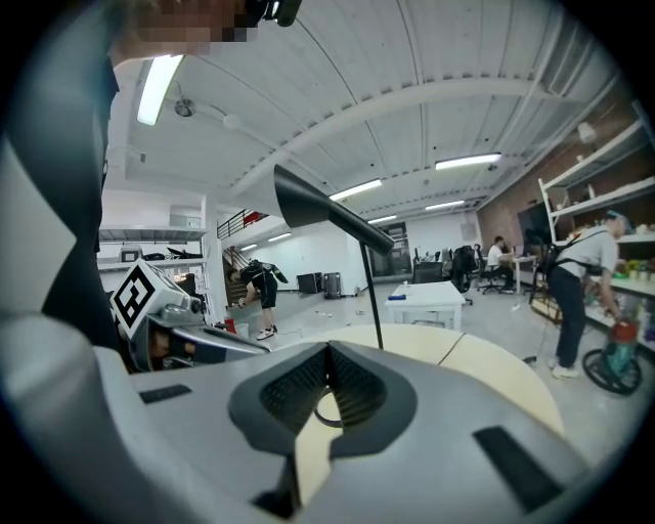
**Question:** Checking: how far is point x=443, y=219 from my camera right now (m)? Format: JSON
**Answer:** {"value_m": 4.26}

**Question:** Tell me how far it is between point x=205, y=223 and point x=396, y=173. (Unit: m) Format: JSON
**Answer:** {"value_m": 3.81}

**Question:** Would you say point x=396, y=173 sits under 1 metre away from the camera? Format: JSON
**Answer:** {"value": false}

**Question:** Find out if point x=232, y=243 is farther than 10 metres from the camera
Format: JSON
**Answer:** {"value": false}

**Question:** How far apart are point x=376, y=341 and point x=264, y=192 in real space, point to point (m)? Format: JSON
**Answer:** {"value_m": 3.47}

